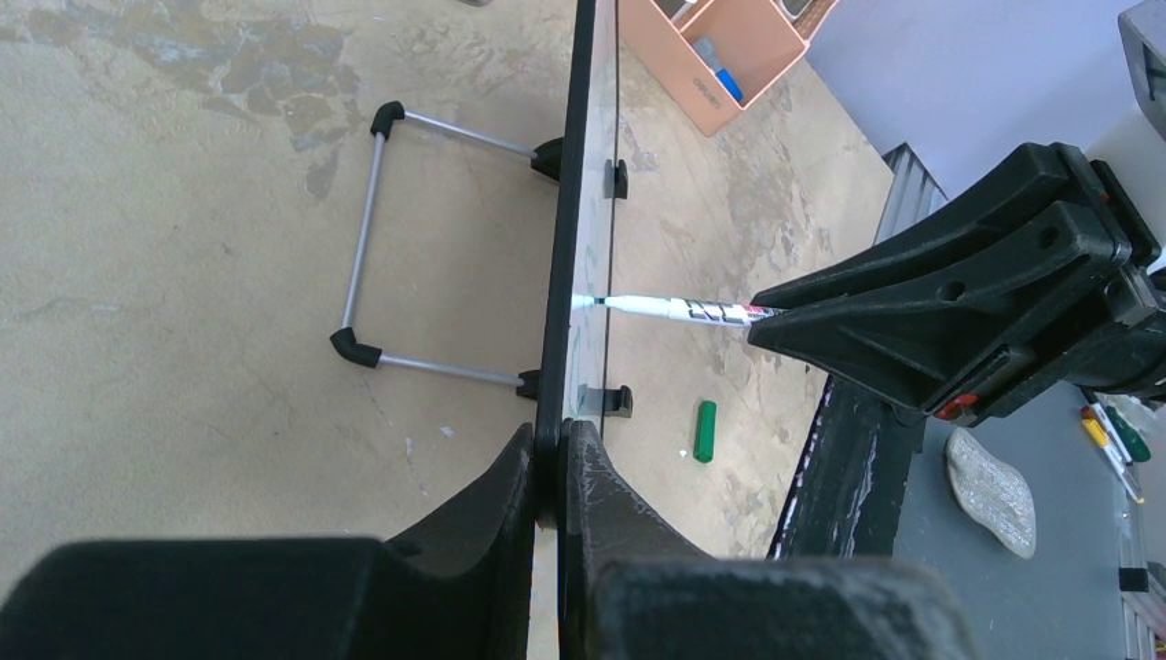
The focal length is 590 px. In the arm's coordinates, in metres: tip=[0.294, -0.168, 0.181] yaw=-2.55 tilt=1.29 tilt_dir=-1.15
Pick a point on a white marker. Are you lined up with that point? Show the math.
White marker: pixel (674, 308)
Where the gripper would land if lowered straight down: (388, 509)
Offset right in the picture ≈ 0.084 m
Offset up in the picture ≈ 0.078 m
Picture right, in the arm's axes = (cos(yaw), sin(yaw)) = (cos(-2.55), sin(-2.55)) = (-0.830, -0.558)
Picture up, in the arm's axes = (-sin(yaw), cos(yaw)) = (0.558, -0.830)
Move = offset right * picture right + offset up * picture up = 0.084 * (-0.830, -0.558) + 0.078 * (0.558, -0.830) = (-0.026, -0.112) m
New position = tip + move = (0.294, -0.168) + (-0.026, -0.112) = (0.268, -0.280) m
Length of the move = sqrt((-0.026)^2 + (-0.112)^2) = 0.115 m
Lined up (within 0.02 m)? 0.115 >= 0.02, so no
